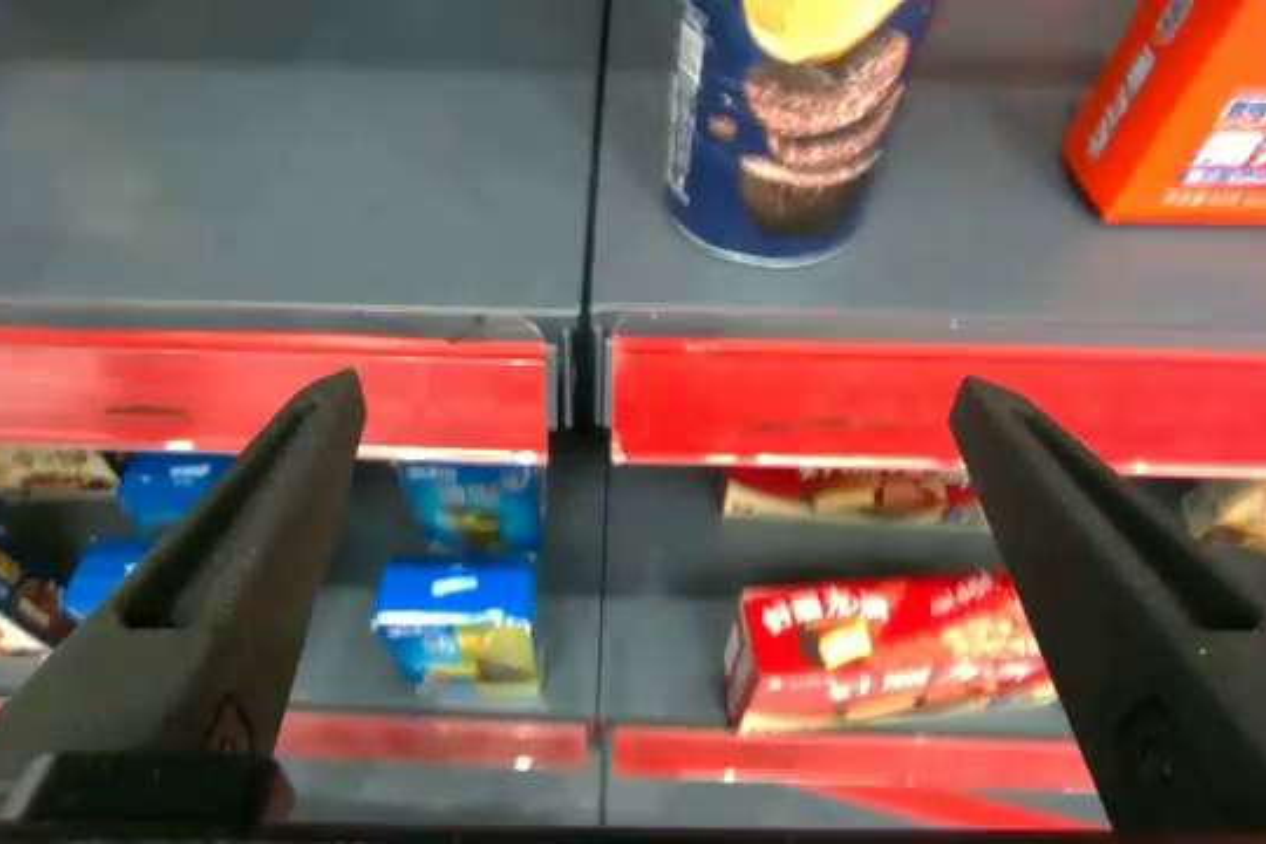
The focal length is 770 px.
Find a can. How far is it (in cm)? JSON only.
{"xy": [791, 66], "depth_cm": 19.1}
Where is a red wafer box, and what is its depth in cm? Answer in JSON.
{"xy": [854, 652], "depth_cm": 46.7}
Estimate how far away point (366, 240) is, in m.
0.253
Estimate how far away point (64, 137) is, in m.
0.288
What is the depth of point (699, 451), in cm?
24.3
